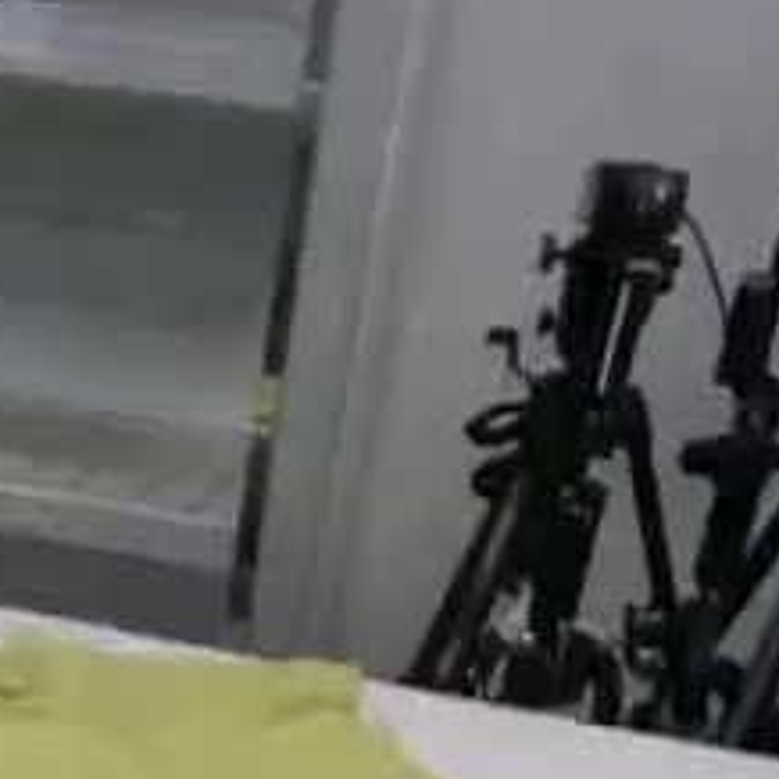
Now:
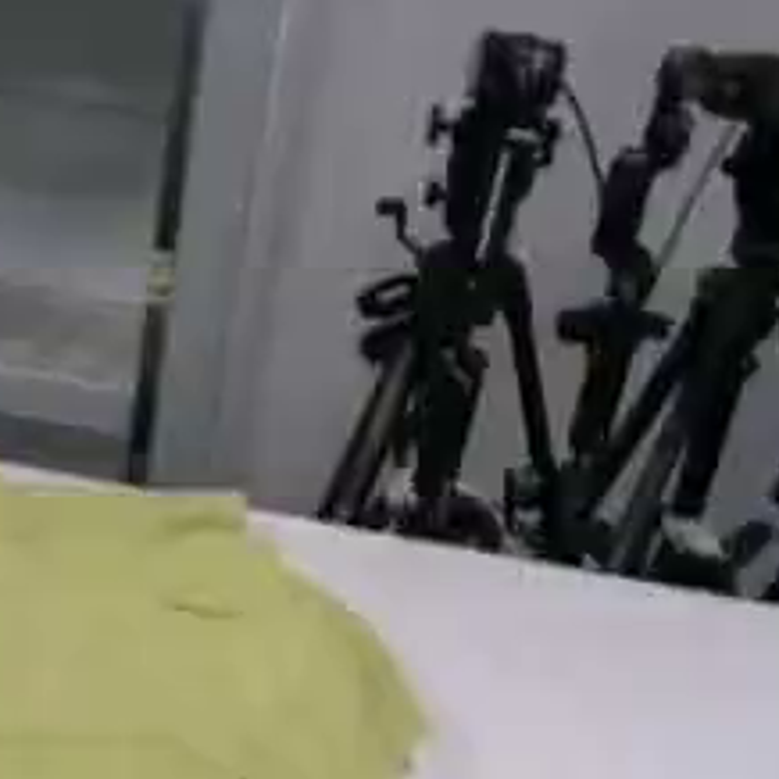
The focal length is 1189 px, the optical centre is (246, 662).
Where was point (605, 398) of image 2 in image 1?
[733, 531]
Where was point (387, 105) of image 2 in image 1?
[500, 230]
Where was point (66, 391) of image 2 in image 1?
[167, 525]
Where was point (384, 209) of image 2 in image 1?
[494, 337]
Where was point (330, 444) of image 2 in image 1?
[439, 576]
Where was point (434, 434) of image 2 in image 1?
[549, 568]
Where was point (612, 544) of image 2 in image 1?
[742, 686]
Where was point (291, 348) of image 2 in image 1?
[397, 474]
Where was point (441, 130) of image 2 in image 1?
[553, 258]
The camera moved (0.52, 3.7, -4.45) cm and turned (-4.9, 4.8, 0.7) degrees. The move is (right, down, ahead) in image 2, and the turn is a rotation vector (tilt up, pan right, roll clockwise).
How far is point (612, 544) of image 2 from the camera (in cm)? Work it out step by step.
Same point in image 1: (742, 686)
Lens distortion: small
Without the rotation = (742, 686) rotated by (4.9, -4.8, -0.7) degrees = (629, 580)
Disparity in y = 580 - 544 = 36 px
Pixels from centre = 580 - 662 = -82 px
Depth = (focal length × move down - pixels from centre × move ahead) / disparity = (1189 × 3.7 - (-82) × (-4.45)) / 36 = (4399.3 - 364.9) / 36 = 4034.4 / 36 = 112.1 cm
